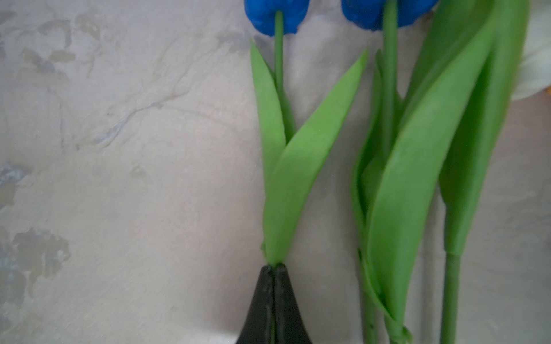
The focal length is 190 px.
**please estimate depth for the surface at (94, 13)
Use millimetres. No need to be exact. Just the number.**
133

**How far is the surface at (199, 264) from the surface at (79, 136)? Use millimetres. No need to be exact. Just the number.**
107

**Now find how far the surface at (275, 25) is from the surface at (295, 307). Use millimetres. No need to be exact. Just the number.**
120

